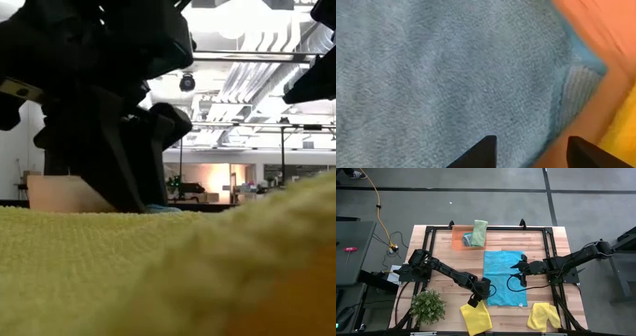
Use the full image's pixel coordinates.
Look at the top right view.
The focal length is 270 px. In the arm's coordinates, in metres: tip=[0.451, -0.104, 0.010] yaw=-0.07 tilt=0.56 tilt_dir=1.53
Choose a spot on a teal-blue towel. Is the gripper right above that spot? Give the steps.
Teal-blue towel: pixel (393, 75)
Going straight down, the gripper lands at: (534, 151)
Error right in the picture ≈ -0.069 m
Error up in the picture ≈ 0.037 m
Picture right, in the arm's axes = (cos(yaw), sin(yaw)) = (cos(-0.07), sin(-0.07)) = (0.998, -0.070)
Picture up, in the arm's axes = (-sin(yaw), cos(yaw)) = (0.070, 0.998)
Move = error right × picture right + error up × picture up = -0.069 × (0.998, -0.070) + 0.037 × (0.070, 0.998) = (-0.066, 0.042) m
Target = tip + move = (0.451, -0.104) + (-0.066, 0.042) = (0.385, -0.062) m
Length of the move = √((-0.066)² + 0.042²) = 0.078 m
Lined up (within 0.02 m)? 0.078 ≥ 0.02, so no
